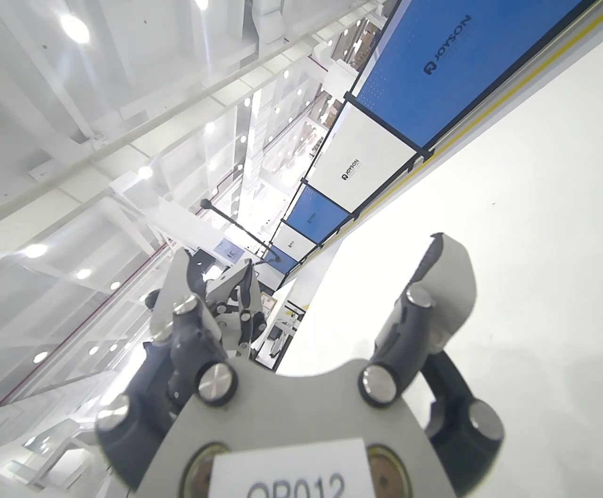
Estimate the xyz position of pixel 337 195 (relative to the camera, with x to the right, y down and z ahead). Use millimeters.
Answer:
(463, -614, 3069)

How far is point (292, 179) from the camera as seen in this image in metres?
7.687

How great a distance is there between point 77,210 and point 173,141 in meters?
2.320

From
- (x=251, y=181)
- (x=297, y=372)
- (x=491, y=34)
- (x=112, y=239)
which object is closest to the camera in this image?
(x=297, y=372)

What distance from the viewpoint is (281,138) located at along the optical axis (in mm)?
7634

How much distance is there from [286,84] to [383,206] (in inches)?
289.00

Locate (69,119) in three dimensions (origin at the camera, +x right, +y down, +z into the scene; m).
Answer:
(-4.566, -2.279, 3.965)

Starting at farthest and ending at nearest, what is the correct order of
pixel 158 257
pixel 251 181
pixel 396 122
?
pixel 251 181, pixel 158 257, pixel 396 122

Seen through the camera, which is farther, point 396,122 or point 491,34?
point 396,122

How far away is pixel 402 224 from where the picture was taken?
464mm

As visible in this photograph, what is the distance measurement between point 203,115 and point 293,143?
3.271 meters

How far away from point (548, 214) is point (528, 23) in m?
2.101

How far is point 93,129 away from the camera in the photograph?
4391mm

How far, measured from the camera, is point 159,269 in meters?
6.896

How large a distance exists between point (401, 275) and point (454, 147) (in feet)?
6.231

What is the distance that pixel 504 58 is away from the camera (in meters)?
1.477

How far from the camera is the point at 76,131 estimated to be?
4.139 meters

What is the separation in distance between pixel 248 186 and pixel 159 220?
352.9 centimetres

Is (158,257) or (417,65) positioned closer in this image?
(417,65)

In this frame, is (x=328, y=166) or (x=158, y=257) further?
(x=158, y=257)

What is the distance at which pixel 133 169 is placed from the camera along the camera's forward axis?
4.384m

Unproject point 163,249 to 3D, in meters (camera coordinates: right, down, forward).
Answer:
(-4.465, 0.358, 6.560)

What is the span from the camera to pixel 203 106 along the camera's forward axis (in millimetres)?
5411
